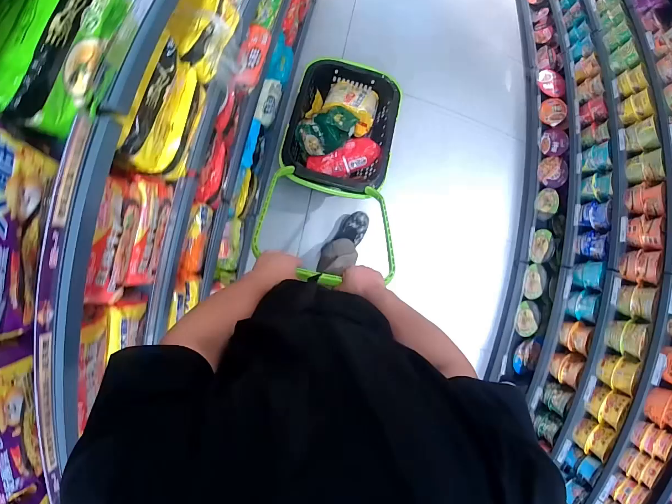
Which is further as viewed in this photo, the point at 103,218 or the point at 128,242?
the point at 128,242

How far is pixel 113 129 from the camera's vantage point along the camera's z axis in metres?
0.306

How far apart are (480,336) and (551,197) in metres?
0.845

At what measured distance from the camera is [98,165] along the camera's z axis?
0.971ft

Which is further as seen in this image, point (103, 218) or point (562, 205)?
point (562, 205)

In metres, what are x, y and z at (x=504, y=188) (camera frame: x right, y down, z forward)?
(0.956, -0.362, 1.726)

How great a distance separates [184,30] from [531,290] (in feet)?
5.540

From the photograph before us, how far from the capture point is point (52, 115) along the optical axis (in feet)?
0.704

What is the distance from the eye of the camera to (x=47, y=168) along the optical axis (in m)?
0.241

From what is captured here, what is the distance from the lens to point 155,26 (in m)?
0.309

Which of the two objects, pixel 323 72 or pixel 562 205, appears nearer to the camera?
pixel 323 72

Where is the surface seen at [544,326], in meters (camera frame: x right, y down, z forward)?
(1.018, 0.341, 1.393)

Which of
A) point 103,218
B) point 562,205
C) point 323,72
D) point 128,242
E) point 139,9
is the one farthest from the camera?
point 562,205

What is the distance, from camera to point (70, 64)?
207 millimetres

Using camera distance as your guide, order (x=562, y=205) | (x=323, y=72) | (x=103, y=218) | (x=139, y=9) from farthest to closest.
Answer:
(x=562, y=205)
(x=323, y=72)
(x=103, y=218)
(x=139, y=9)

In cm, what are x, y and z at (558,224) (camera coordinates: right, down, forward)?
(117.5, -15.5, 150.9)

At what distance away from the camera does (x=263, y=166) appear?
1.325 meters

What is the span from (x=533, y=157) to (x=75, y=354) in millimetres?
1990

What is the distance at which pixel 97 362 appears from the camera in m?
0.411

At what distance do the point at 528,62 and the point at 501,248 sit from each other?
1175mm

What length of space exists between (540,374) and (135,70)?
169.8 cm

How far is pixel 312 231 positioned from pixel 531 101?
58.48 inches

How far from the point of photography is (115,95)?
0.295m
